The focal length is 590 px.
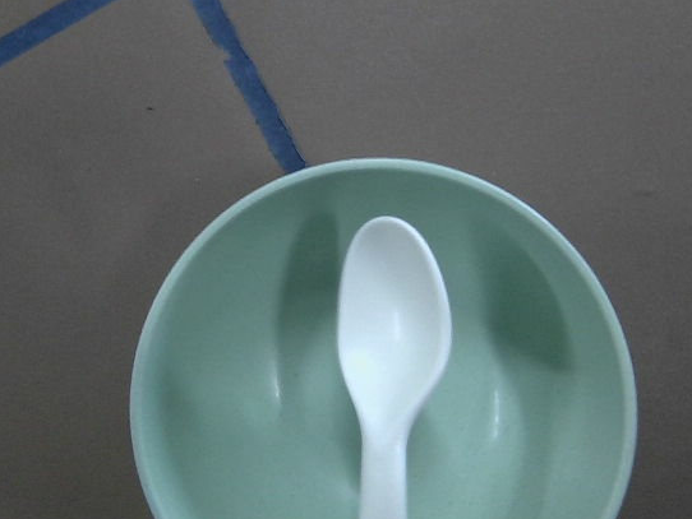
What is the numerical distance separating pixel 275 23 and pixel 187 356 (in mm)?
127

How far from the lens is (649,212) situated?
0.709 ft

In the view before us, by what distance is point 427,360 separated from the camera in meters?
0.169

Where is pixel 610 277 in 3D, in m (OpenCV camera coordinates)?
(0.095, 0.006, 0.215)

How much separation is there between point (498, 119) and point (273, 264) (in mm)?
98

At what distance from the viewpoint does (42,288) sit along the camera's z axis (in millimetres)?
221

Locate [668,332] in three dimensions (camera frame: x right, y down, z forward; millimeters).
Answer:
(114, 26, 214)

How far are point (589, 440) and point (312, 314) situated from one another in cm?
9.8

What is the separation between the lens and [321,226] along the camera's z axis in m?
0.197

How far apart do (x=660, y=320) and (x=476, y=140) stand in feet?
0.300

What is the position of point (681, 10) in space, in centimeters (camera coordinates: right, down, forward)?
(12.1, -9.0, 21.9)

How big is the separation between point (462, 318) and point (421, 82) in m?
0.088

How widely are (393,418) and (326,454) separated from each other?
56 mm

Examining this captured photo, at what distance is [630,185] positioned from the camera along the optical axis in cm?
21.7

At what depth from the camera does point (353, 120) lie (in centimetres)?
22.1

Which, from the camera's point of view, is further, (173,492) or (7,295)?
(7,295)

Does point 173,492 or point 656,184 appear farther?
point 656,184

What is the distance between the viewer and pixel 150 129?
223 mm

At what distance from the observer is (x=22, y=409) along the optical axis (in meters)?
0.219

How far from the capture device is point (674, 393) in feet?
0.698

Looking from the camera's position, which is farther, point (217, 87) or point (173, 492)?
point (217, 87)
